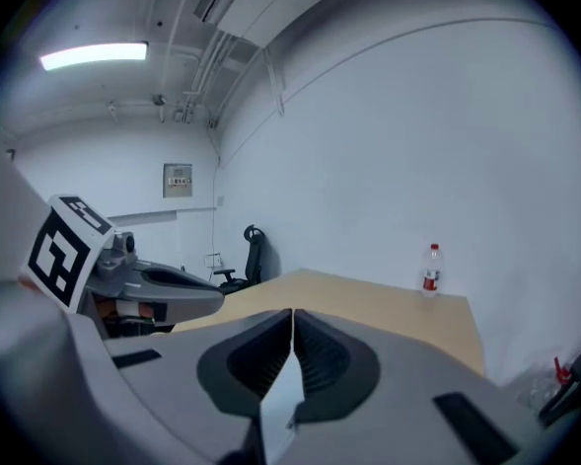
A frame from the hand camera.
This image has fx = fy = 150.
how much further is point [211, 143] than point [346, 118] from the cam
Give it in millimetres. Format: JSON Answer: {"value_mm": 1502}
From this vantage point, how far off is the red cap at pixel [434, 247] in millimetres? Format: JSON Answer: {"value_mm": 463}
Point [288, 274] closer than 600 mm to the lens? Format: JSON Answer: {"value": false}
